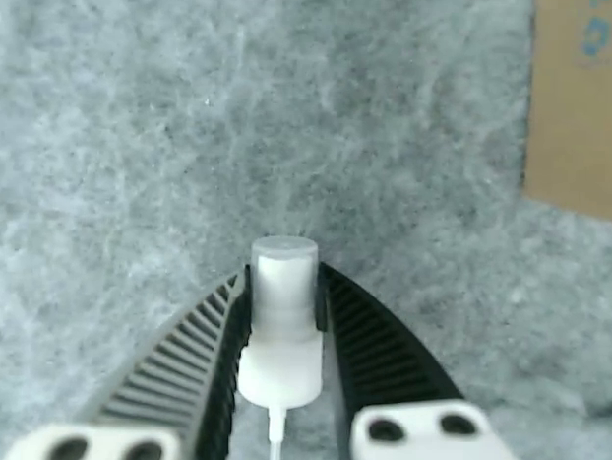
Need depth of the tabletop at (130, 131) from the camera. Answer in metres. Roughly is fine. Reply in plain English.
It's about 0.11 m away.

Pixel (263, 309) further away than pixel (428, 402)? Yes or no?
Yes

What's the depth to pixel (523, 274) (metres)? Roughly is fine. Reply in plain English.
Approximately 0.13 m.

what is distance of pixel (134, 145) to the camera
Answer in metres. Roughly is fine. Reply in plain English.
The camera is 0.11 m from pixel (134, 145).

Tell me the distance between the camera and pixel (176, 54). Answer in metres. Roughly is fine. Reply in plain English.
Close to 0.11 m.

Say the depth of pixel (84, 267). Answer in metres. Roughly is fine. Reply in plain English.
Somewhere near 0.12 m.

